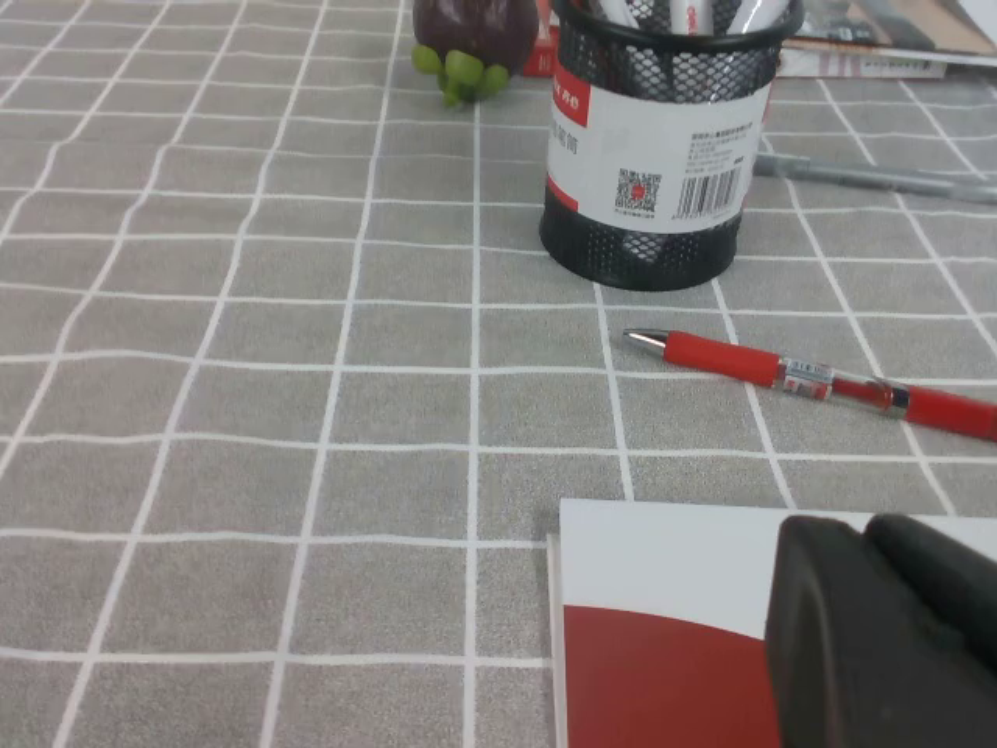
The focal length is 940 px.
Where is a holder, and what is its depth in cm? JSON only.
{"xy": [662, 156], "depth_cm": 34.2}
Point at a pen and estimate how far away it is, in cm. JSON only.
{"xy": [810, 376], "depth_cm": 33.2}
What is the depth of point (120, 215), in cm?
40.5
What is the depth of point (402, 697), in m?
0.241
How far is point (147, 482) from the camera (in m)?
0.293
